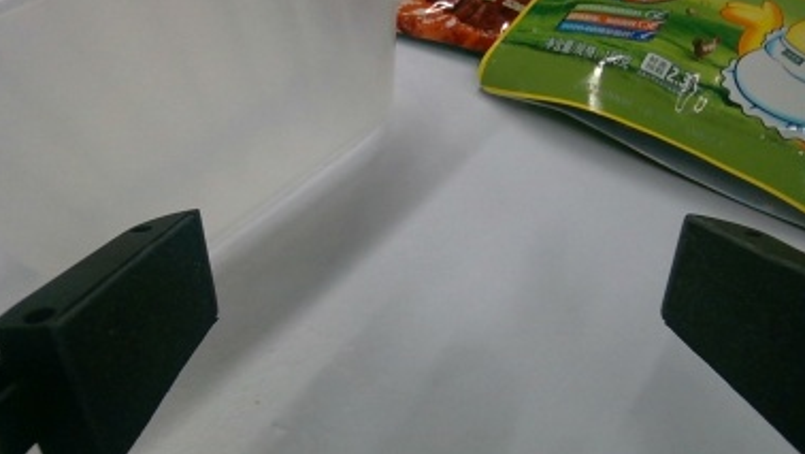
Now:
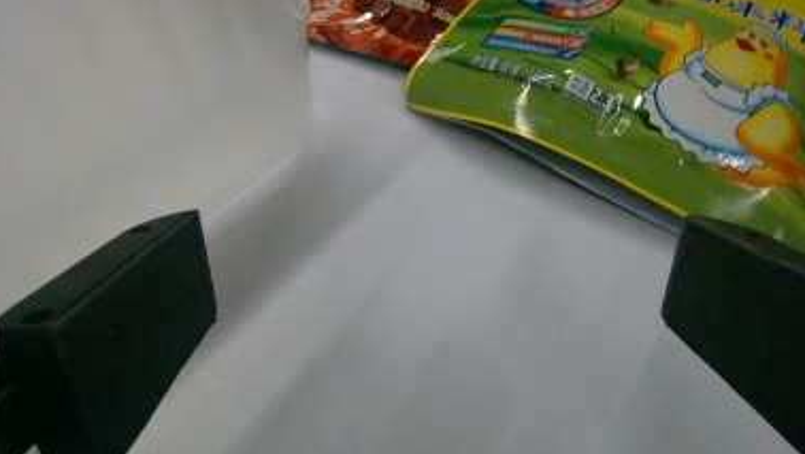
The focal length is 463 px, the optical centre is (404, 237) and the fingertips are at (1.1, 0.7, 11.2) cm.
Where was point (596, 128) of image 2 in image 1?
[673, 106]
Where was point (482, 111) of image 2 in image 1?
[556, 92]
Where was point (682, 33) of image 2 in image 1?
[761, 13]
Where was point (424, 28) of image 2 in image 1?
[494, 17]
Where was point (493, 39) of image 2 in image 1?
[566, 23]
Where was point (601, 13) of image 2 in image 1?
out of view
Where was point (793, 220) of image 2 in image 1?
out of view
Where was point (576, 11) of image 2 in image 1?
out of view
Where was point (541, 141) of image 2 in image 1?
[617, 119]
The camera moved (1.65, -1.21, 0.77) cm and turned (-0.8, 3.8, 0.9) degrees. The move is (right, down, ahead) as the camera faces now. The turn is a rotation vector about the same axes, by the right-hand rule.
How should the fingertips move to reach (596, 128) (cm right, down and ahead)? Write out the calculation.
Match in image 1: (673, 106)
Lens distortion: small
Corrected for the turn = (673, 106) rotated by (0.8, -3.8, -0.9) degrees = (632, 100)
Disparity in x = 632 - 596 = 36 px
Pixels from centre = 632 - 404 = 228 px
Depth = (focal length * move right - pixels from centre * move ahead) / disparity = (463 * 1.65 - 228 * 0.77) / 36 = (763.95 - 175.56) / 36 = 588.39 / 36 = 16.3 cm
Right of the camera = (x - centre x) * depth / focal length = (596 - 404) * 16.3 / 463 = 6.8 cm
Down from the camera = (y - centre y) * depth / focal length = (128 - 237) * 16.3 / 463 = -3.8 cm
From the fingertips = (right, down, depth) - fingertips = (6.8, -3.8, 16.3) - (1.1, 0.7, 11.2) = (5.7, -4.5, 5.1) cm
If I closed now, would that point be between the fingertips? no
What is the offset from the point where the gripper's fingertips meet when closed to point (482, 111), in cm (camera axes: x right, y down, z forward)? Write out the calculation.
Match in image 1: (556, 92)
Lens distortion: small
Corrected for the turn = (556, 92) rotated by (0.8, -3.8, -0.9) degrees = (521, 86)
Disparity in x = 521 - 482 = 39 px
Pixels from centre = 521 - 404 = 117 px
Depth = (focal length * move right - pixels from centre * move ahead) / disparity = (463 * 1.65 - 117 * 0.77) / 39 = (763.95 - 90.09) / 39 = 673.86 / 39 = 17.3 cm
Right of the camera = (x - centre x) * depth / focal length = (482 - 404) * 17.3 / 463 = 2.9 cm
Down from the camera = (y - centre y) * depth / focal length = (111 - 237) * 17.3 / 463 = -4.7 cm
From the fingertips = (right, down, depth) - fingertips = (2.9, -4.7, 17.3) - (1.1, 0.7, 11.2) = (1.8, -5.4, 6.1) cm
If I closed now, would that point be between the fingertips? no
